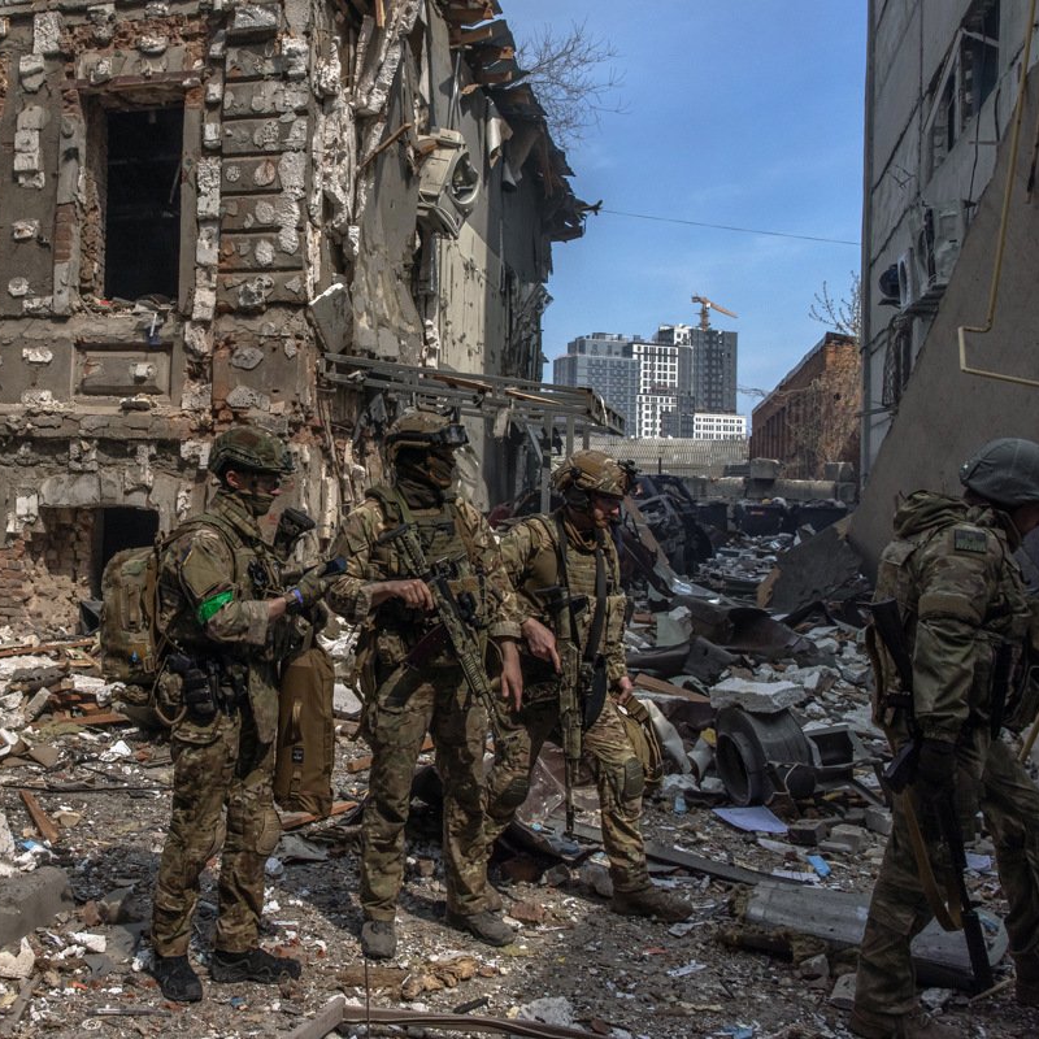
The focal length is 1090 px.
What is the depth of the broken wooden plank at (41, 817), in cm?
566.4
